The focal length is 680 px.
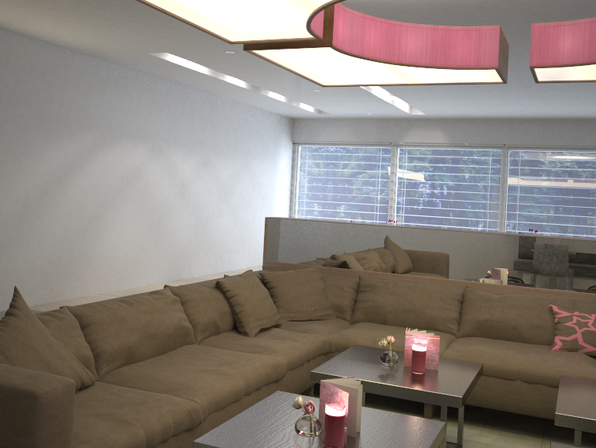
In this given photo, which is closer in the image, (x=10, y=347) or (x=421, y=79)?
(x=10, y=347)

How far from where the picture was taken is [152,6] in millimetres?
2593

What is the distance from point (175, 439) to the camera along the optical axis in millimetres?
2535

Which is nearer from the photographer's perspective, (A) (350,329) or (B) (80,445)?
(B) (80,445)

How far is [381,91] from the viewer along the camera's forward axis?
8999 millimetres

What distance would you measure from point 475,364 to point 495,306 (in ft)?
2.73

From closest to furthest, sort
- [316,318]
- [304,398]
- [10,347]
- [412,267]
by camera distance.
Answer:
[10,347] → [304,398] → [316,318] → [412,267]

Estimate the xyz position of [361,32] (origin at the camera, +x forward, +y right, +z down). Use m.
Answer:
(3.41, 0.32, -0.96)

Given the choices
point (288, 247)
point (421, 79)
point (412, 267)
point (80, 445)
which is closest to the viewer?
point (80, 445)

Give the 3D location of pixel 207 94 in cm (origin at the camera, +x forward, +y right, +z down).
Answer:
(918, -123, -175)

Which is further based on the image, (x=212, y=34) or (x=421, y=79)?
(x=421, y=79)

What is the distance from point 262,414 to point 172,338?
0.97 m

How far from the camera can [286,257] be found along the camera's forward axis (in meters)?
5.04

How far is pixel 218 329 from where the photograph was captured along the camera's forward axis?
376 centimetres

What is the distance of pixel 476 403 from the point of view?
3.73m

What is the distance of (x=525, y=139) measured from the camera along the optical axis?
10.5 meters

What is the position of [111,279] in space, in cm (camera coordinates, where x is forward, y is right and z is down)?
(752, -207, 61)

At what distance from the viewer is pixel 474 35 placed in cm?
359

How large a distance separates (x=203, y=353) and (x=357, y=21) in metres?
1.81

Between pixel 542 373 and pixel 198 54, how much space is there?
14.5ft

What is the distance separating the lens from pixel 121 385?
9.25 feet

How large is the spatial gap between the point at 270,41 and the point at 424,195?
847 centimetres

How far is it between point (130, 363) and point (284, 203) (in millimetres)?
8884
